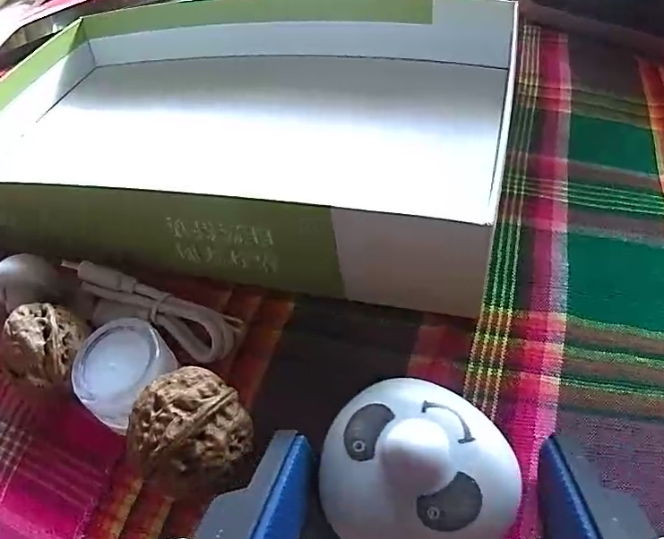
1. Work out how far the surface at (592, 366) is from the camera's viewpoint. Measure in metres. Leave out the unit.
0.13
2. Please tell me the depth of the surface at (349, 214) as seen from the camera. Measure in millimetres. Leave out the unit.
129
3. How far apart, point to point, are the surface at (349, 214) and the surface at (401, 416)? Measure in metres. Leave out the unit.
0.05
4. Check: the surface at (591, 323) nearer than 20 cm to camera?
Yes.
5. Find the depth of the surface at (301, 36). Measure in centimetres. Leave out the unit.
25
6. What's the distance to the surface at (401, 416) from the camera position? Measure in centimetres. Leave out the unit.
10
